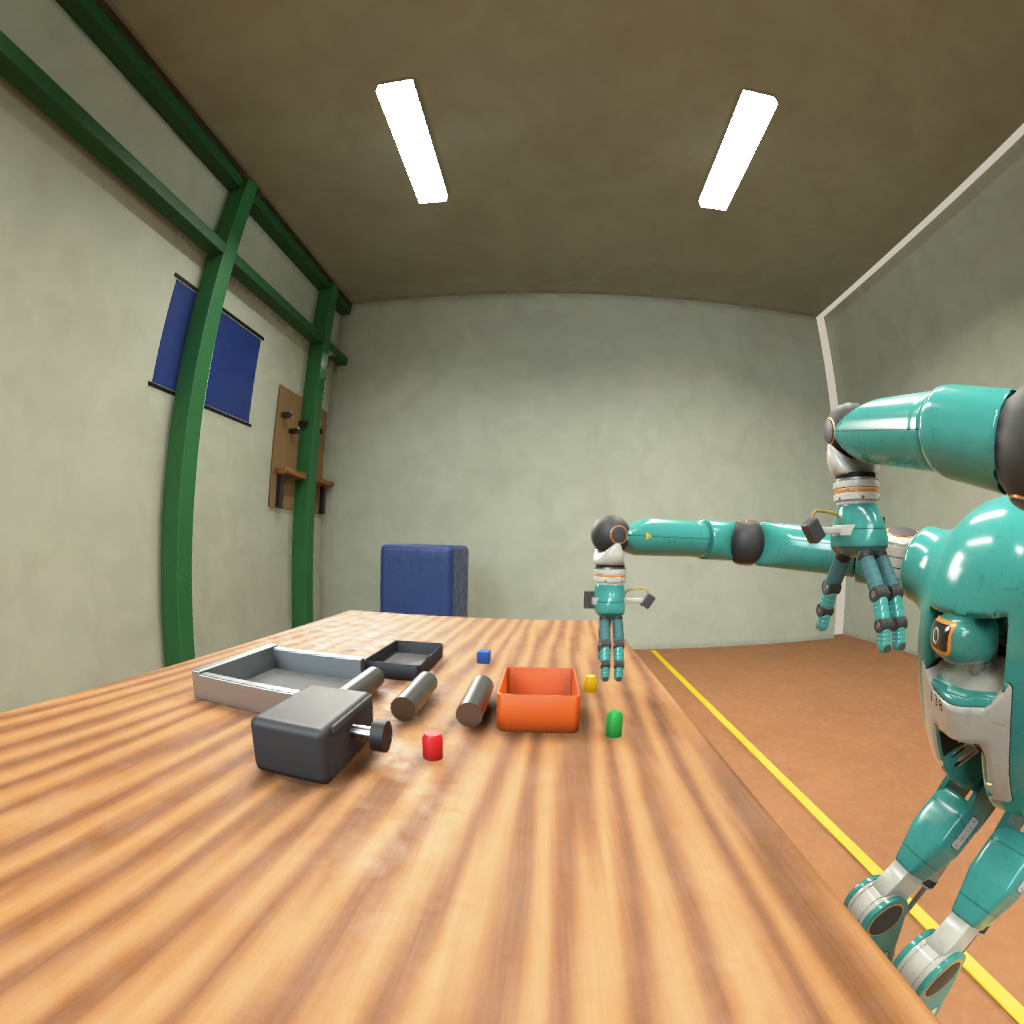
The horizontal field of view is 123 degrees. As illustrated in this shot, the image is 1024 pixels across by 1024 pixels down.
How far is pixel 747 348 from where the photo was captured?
16.379 ft

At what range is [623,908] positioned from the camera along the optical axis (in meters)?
0.261

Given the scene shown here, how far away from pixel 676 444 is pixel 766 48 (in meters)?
3.980

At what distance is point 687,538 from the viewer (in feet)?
2.770

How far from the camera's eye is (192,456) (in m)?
2.742

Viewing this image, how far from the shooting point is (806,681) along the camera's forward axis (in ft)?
10.561

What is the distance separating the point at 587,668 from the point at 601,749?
1.432 ft

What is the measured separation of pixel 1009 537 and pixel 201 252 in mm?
4298

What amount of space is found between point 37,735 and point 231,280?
13.010 feet

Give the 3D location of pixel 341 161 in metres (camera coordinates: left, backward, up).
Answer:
(1.346, -2.881, 2.766)

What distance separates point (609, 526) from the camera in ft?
2.671

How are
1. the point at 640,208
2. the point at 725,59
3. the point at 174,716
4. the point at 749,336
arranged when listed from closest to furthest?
the point at 174,716
the point at 725,59
the point at 640,208
the point at 749,336

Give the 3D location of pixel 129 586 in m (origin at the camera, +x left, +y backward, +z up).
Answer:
(2.422, -2.312, -0.472)

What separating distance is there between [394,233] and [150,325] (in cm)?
251.4

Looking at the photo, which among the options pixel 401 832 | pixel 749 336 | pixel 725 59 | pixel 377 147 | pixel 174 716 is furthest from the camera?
pixel 749 336

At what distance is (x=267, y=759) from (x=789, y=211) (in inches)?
191.14

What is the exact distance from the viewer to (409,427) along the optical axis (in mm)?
5204

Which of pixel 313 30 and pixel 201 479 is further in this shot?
pixel 201 479

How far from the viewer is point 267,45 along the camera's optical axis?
161.7 cm

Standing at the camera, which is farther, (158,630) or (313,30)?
(158,630)

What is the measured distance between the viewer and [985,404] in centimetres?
21.1

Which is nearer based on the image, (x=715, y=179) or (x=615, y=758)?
(x=615, y=758)

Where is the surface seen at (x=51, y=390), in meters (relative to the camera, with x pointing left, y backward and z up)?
(2.454, -1.631, 0.648)
